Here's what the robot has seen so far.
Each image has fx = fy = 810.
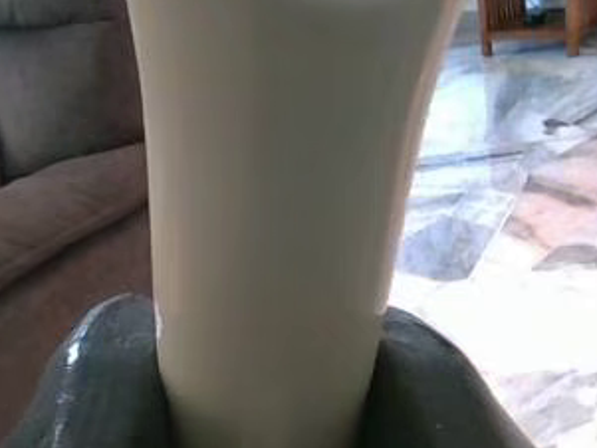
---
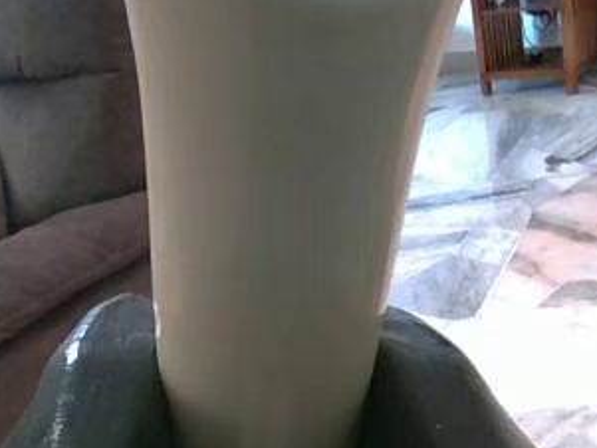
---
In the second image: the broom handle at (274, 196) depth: 62 millimeters
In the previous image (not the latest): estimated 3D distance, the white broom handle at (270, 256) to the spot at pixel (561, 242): 1620 millimeters
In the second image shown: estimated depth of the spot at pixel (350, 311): 71 millimeters
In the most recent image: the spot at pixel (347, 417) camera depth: 75 millimeters
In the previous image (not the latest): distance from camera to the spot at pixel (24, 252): 931 millimeters
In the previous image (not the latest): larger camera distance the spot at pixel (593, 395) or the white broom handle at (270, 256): the spot at pixel (593, 395)
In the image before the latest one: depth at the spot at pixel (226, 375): 68 millimeters
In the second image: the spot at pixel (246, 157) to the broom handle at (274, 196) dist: 4 millimeters
